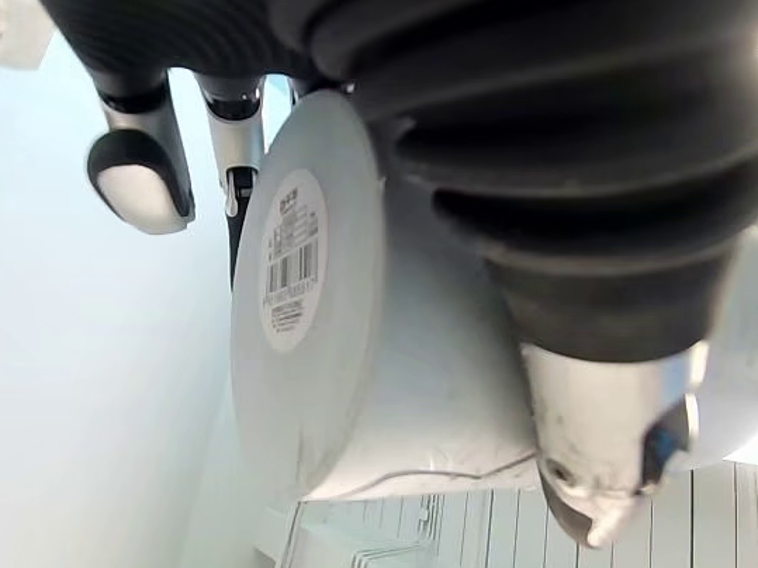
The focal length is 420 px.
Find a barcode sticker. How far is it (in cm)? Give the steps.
Position in the image: (294, 239)
Edge pixels: (290, 349), (296, 171)
Span in the image = sqrt((296 - 290)^2 + (349 - 171)^2) = 178 px
Real span ≈ 4.0 cm
Distance from the camera = focal length * real span / span in the image = 420 * 4.0 / 178 = 9.4 cm
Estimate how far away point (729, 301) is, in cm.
9.6
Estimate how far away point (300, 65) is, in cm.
8.9
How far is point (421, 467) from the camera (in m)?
0.079
